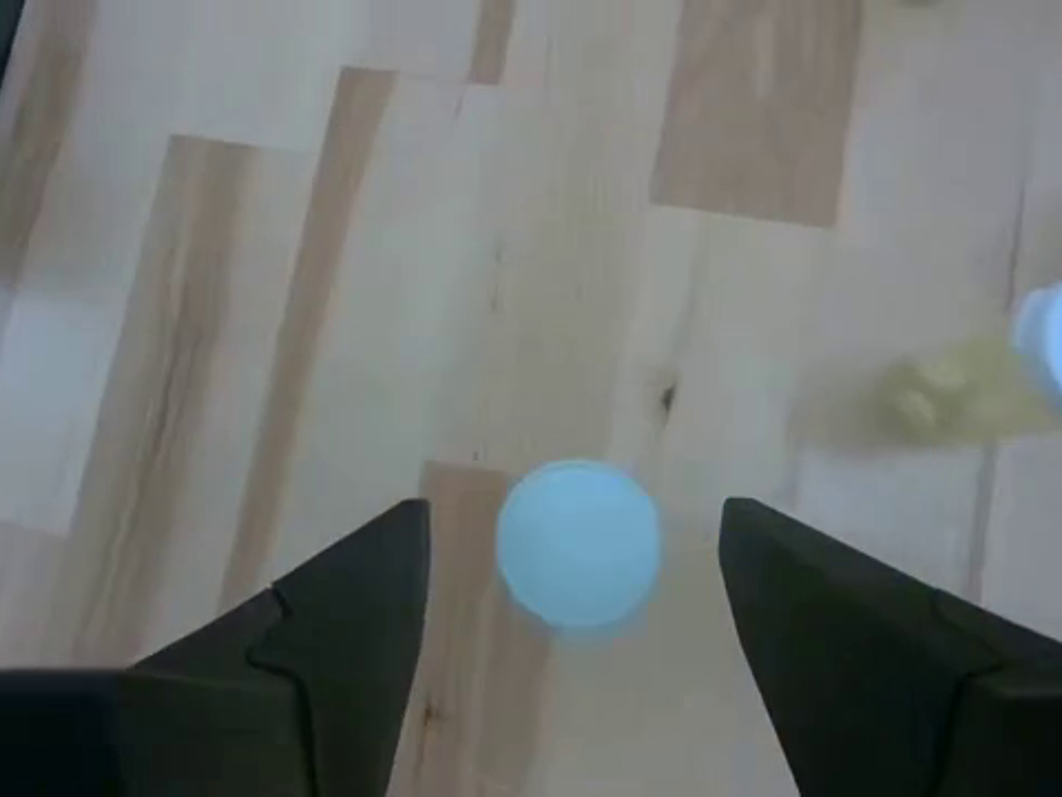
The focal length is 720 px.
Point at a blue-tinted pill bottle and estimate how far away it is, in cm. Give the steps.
Pixel: (578, 543)
Opposite edges: (496, 546), (662, 546)
Size in the image = 662 − 496 = 166 px
Real size ≈ 2.6 cm
Distance = focal length × real size ÷ size in the image = 720 × 2.6 ÷ 166 = 11.3 cm
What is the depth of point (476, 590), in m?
0.176
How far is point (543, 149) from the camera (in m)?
0.190
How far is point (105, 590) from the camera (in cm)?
18.3
